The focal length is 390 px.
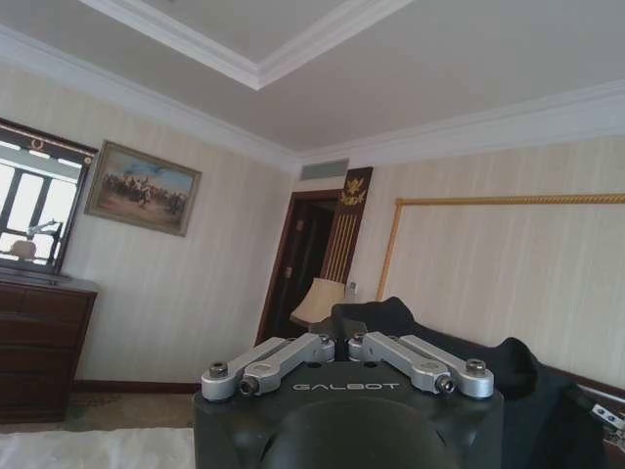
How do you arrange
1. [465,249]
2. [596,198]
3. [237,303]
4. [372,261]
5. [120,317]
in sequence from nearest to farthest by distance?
1. [596,198]
2. [465,249]
3. [372,261]
4. [120,317]
5. [237,303]

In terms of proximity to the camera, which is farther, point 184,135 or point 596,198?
point 184,135

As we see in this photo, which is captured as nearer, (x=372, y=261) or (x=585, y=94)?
(x=585, y=94)

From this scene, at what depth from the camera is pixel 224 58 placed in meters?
2.50

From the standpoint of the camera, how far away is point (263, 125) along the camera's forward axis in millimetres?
3400

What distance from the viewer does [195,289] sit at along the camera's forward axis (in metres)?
3.50

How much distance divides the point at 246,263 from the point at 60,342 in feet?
5.49

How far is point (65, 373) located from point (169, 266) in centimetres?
111.9

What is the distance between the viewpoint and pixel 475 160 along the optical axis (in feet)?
7.50

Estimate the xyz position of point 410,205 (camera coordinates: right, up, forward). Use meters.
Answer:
(0.664, 0.199, 2.618)

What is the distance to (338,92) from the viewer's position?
2.48m

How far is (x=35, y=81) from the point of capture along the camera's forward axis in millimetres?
2772

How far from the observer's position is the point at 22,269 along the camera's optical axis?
8.979 feet

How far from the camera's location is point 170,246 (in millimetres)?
3365

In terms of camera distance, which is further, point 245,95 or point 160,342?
point 160,342

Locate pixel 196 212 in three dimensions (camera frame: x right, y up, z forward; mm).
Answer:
(-1046, 194, 3470)

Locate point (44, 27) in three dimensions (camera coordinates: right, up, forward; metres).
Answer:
(-1.736, 1.338, 2.503)

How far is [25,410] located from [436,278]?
2737 millimetres

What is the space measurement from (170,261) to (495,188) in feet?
8.61

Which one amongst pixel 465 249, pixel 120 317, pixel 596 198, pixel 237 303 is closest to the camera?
pixel 596 198

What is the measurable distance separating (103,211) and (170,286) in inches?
32.84

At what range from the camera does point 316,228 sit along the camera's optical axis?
3771 millimetres

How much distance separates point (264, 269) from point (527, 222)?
8.315 feet
